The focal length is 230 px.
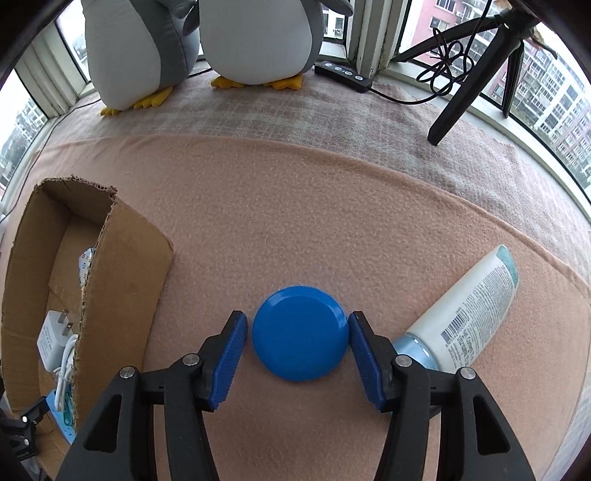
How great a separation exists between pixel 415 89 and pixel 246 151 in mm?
222

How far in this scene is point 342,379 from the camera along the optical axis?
0.112m

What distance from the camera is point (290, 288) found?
0.375 ft

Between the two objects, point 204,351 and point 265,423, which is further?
point 265,423

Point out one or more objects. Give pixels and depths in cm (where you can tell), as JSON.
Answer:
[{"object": "cardboard box", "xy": [122, 281], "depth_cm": 8.4}, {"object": "black power strip", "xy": [343, 75], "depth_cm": 18.4}, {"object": "round blue disc", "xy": [300, 333], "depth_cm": 10.6}, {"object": "white tube", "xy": [469, 315], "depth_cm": 9.4}, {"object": "tripod leg", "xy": [465, 96]}]

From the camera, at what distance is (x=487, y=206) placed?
146 millimetres

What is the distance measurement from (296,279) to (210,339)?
5.9 centimetres

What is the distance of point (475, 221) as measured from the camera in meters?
0.140

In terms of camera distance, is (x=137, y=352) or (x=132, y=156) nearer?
(x=137, y=352)

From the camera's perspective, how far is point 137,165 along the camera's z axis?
161 mm

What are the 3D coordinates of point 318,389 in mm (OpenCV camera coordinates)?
(12, 72, 110)

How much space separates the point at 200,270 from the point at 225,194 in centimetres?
5.4

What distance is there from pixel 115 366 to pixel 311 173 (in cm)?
17.0

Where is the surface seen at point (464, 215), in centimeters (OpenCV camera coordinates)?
(13.0, -3.2, 14.1)

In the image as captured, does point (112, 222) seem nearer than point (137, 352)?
Yes

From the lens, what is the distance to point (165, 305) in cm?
12.5

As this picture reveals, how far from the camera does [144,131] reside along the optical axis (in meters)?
0.179

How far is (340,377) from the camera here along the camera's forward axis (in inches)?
4.42
